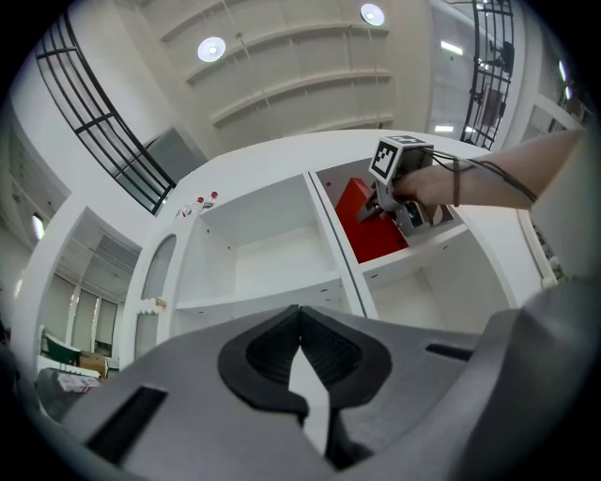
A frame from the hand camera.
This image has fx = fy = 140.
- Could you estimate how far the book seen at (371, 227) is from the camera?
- Approximately 12.0 inches
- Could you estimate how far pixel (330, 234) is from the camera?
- Approximately 10.3 inches
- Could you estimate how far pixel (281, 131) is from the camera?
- Approximately 142.7 inches
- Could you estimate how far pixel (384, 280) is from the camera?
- Approximately 12.5 inches
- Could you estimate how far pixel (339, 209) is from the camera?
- Approximately 17.5 inches
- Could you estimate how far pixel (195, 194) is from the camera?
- Approximately 48.1 inches
